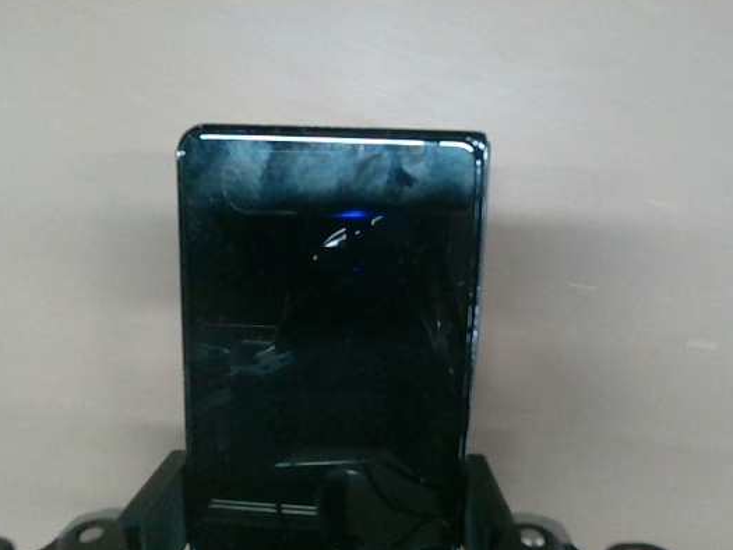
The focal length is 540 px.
Operator: What is the distance between the camera and the point at (168,303)?
(a) 9 cm (b) 18 cm
Robot: (b) 18 cm
Operator: What is the depth value of the phone seen at (330,345)?
(a) 20 cm (b) 13 cm
Robot: (b) 13 cm
Operator: Tell me the distance between the camera and the point at (235,55).
(a) 11 cm (b) 16 cm
Robot: (b) 16 cm
Operator: Is the point at (552,546) at less than 20 cm from the camera?
(a) Yes (b) No
Robot: (a) Yes
